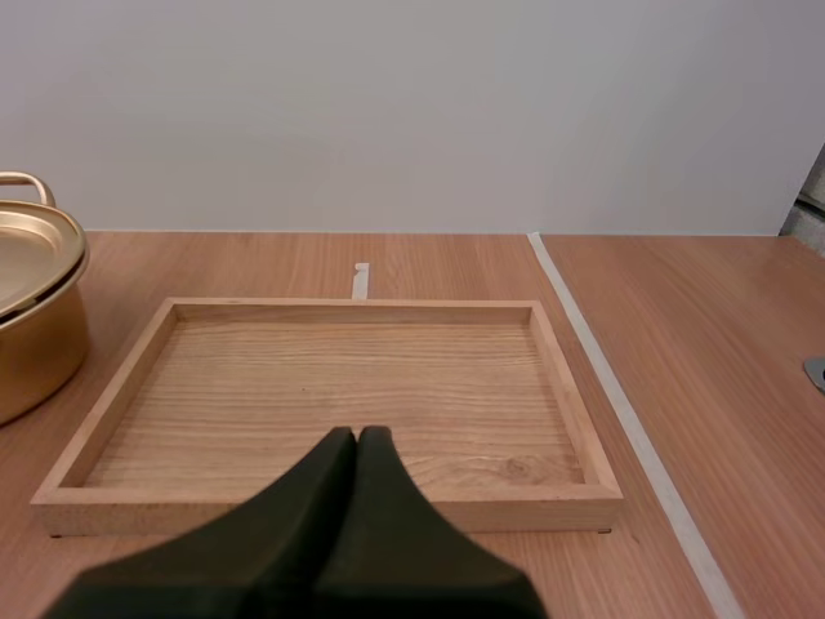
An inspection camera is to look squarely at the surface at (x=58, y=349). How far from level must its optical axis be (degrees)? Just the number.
13

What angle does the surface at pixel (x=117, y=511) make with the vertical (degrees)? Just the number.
6

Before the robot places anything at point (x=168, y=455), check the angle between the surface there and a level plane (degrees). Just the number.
1

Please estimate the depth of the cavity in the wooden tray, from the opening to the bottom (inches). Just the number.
0.6

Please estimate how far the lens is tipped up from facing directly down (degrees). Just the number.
55

